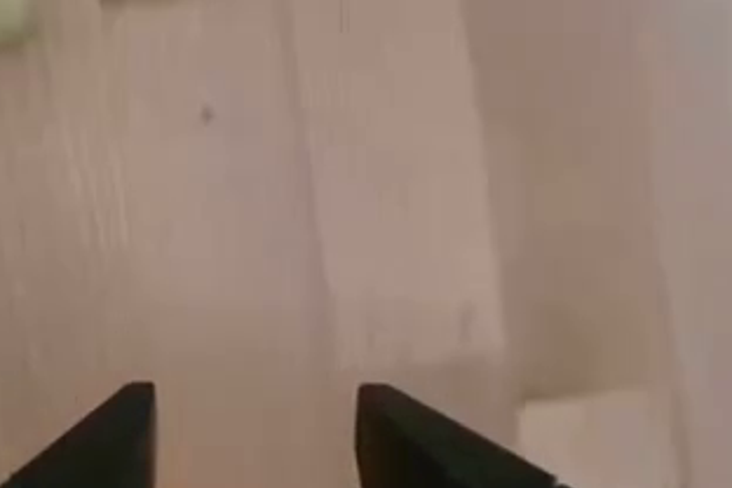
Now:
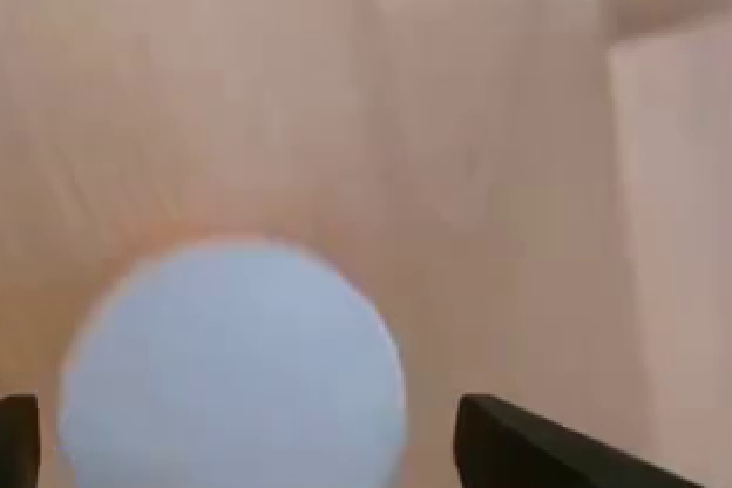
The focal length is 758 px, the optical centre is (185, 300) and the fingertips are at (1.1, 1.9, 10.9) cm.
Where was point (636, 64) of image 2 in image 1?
[539, 421]
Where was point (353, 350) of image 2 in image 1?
out of view
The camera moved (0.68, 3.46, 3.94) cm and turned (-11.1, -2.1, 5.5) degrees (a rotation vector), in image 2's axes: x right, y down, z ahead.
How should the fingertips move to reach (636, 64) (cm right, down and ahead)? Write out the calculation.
Same point in image 1: (539, 421)
Lens distortion: small
Without the rotation = (539, 421) rotated by (11.1, 2.1, -5.5) degrees = (574, 238)
Disparity in y = 238 − 64 = 174 px
Pixels from centre = 238 − 300 = -62 px
Depth = (focal length × move down − pixels from centre × move ahead) / disparity = (758 × 3.46 − (-62) × 3.94) / 174 = (2622.68 − (-244.28)) / 174 = 2866.96 / 174 = 16.5 cm
Right of the camera ≈ 10.0 cm
Down from the camera ≈ -5.2 cm
From the fingertips = (right, down, depth) − fingertips = (10.0, -5.2, 16.5) − (1.1, 1.9, 10.9) = (8.9, -7.1, 5.6) cm
Is that point where the fingertips would close? no
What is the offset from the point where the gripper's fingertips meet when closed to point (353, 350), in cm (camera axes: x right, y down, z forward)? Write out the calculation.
Same point in image 1: out of view, so can't triangulate
Depth by eye ≈ 9.6 cm
Right of the camera = (x − centre x) × depth / focal length = (353 − 185) × 9.6 / 758 = 2.1 cm
Down from the camera = (y − centre y) × depth / focal length = (350 − 300) × 9.6 / 758 = 0.6 cm
From the fingertips = (right, down, depth) − fingertips = (2.1, 0.6, 9.6) − (1.1, 1.9, 10.9) = (1.0, -1.3, -1.3) cm
Is that point where the fingertips would close? maybe
